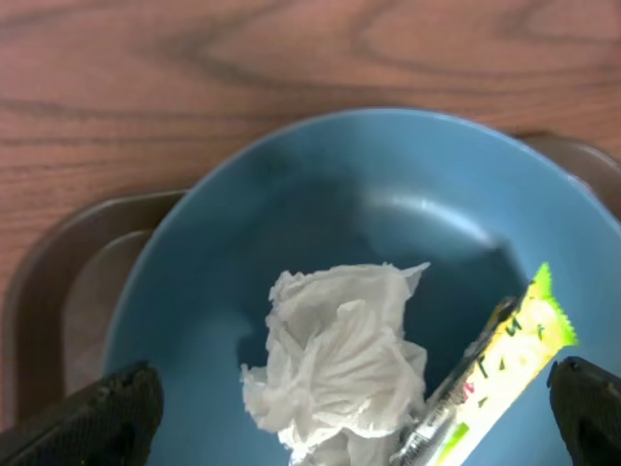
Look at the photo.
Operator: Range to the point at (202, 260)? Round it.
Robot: 0.16 metres
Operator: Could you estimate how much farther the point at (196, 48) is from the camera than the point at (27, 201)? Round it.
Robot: 0.03 metres
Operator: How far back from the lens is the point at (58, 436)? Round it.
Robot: 0.07 metres
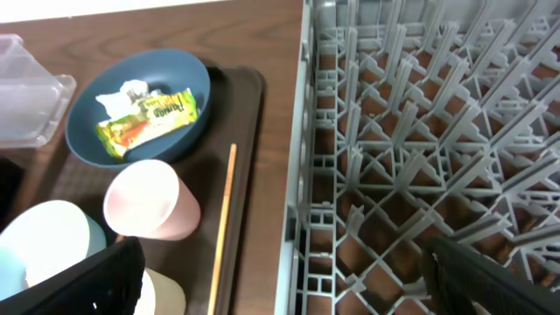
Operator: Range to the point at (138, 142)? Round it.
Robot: 0.39 metres
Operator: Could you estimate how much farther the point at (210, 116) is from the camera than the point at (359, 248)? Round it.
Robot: 0.11 metres
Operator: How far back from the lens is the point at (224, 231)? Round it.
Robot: 0.33 metres
